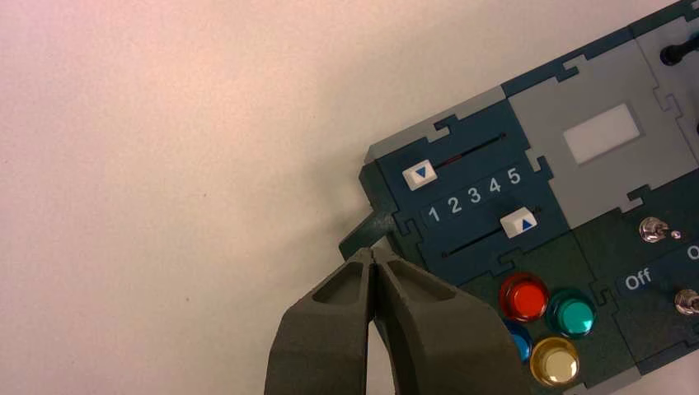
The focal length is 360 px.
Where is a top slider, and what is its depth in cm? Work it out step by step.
Position in the image: (419, 175)
Opposite edges: (406, 181), (433, 168)
Apparent size = sqrt((433 - 406)^2 + (181 - 168)^2) = 30 px
Actual size ≈ 1.8 cm
Depth = focal length * actual size / apparent size = 360 * 1.8 / 30 = 21.6 cm
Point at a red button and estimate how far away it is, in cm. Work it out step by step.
Position in the image: (524, 296)
Opposite edges: (516, 320), (530, 273)
Apparent size = sqrt((530 - 516)^2 + (320 - 273)^2) = 49 px
Actual size ≈ 3.2 cm
Depth = focal length * actual size / apparent size = 360 * 3.2 / 49 = 23.5 cm
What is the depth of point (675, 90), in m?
0.24
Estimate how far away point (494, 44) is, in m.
0.33
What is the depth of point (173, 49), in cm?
32.7
